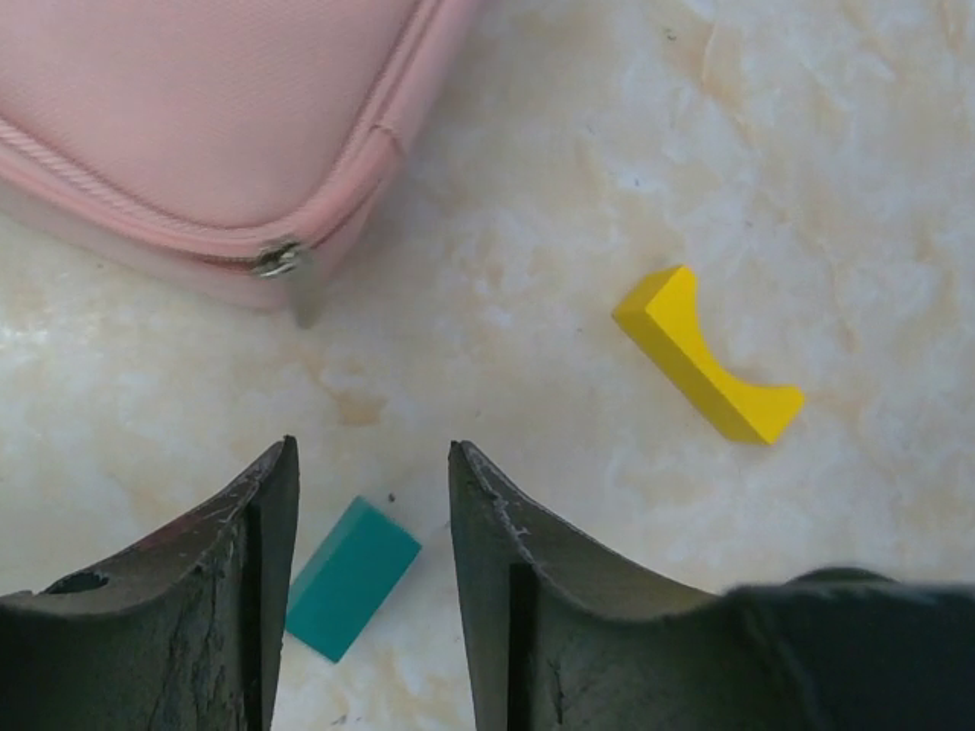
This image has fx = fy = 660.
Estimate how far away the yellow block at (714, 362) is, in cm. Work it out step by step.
Real size ≈ 7.9 cm
Opposite edges: (640, 282), (780, 433)
Size in the image = √((780 - 640)² + (433 - 282)²) = 206 px
Distance = focal length · real size / size in the image = 660 · 7.9 / 206 = 25.3 cm
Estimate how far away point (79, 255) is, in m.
0.23
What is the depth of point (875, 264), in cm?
29.1
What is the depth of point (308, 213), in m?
0.16
